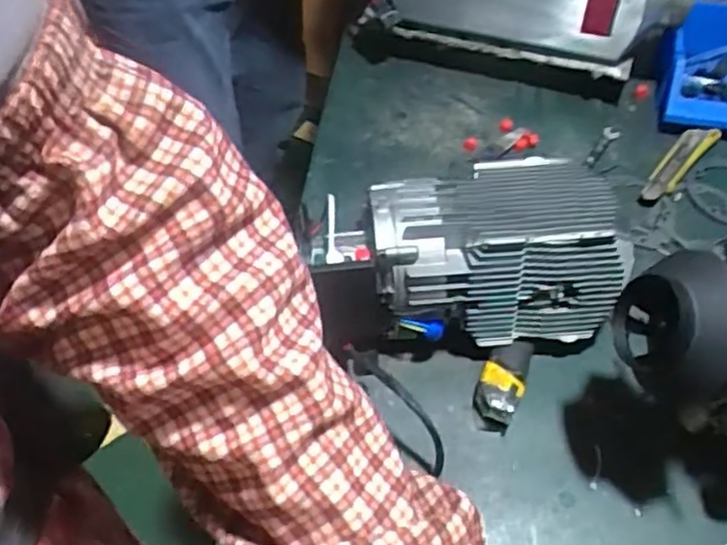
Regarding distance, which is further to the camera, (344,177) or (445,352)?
(344,177)

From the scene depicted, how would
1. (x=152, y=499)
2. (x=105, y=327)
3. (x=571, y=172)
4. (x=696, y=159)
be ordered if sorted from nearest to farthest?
(x=105, y=327), (x=571, y=172), (x=696, y=159), (x=152, y=499)

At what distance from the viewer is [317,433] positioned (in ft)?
0.878

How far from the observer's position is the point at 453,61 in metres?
0.882

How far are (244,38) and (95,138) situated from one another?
0.910 m

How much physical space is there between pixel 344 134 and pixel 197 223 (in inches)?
23.69

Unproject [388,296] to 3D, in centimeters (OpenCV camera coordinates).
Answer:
(2.2, 2.1, 58.6)

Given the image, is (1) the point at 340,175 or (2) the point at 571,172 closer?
(2) the point at 571,172

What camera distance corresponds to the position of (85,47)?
24.3cm

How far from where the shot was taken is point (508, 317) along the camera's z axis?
602 mm

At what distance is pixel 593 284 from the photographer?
584 millimetres

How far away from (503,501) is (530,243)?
212 mm

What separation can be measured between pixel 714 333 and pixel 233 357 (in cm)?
33.8

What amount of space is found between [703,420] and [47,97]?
0.523 meters

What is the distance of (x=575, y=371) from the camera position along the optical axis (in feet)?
2.071

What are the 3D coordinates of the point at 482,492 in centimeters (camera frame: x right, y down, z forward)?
(9.9, 18.2, 57.0)

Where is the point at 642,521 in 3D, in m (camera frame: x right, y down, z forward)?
(0.222, 0.198, 0.549)

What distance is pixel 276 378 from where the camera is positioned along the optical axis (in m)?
0.258

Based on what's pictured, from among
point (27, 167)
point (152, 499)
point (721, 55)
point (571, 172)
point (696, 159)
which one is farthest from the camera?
point (152, 499)

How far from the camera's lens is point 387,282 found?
583mm

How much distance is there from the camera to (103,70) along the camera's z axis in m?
0.248

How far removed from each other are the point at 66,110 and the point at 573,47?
0.710m
